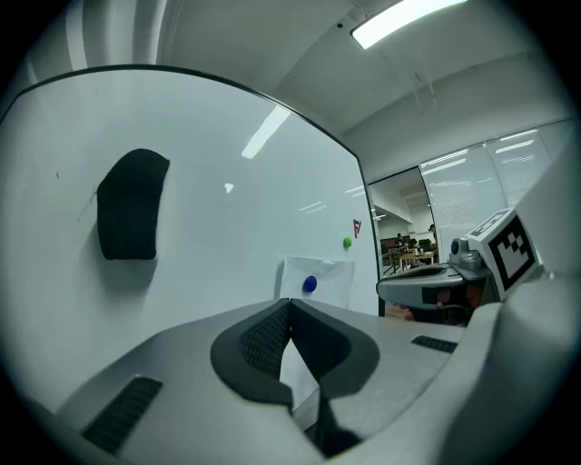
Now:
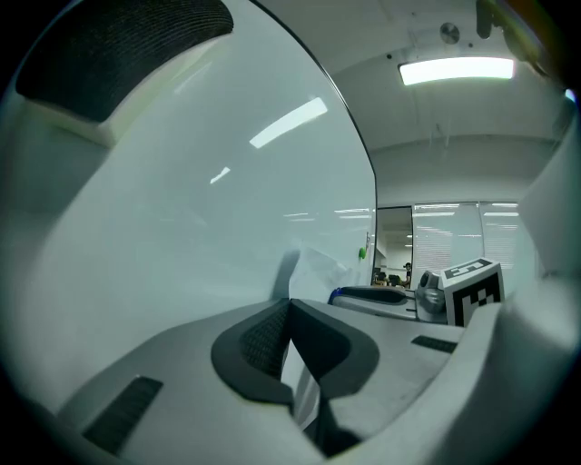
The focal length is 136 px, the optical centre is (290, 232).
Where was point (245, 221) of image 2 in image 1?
[226, 260]
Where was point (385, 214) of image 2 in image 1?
[396, 181]
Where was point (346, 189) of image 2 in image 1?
[308, 198]
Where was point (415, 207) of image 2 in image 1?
[422, 165]
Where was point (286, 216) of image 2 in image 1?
[251, 248]
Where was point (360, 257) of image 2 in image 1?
[346, 247]
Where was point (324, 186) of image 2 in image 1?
[280, 211]
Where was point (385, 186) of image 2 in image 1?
[387, 152]
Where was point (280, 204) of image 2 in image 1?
[244, 243]
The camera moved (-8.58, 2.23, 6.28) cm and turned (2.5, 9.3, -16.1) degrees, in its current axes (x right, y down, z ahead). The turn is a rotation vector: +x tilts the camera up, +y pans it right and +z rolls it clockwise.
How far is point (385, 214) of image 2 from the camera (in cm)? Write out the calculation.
In image 1: (396, 181)
Lens distortion: too large to triangulate
Estimated depth ≈ 239.1 cm
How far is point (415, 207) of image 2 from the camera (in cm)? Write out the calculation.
In image 1: (422, 165)
Lens distortion: too large to triangulate
Estimated depth ≈ 182.6 cm
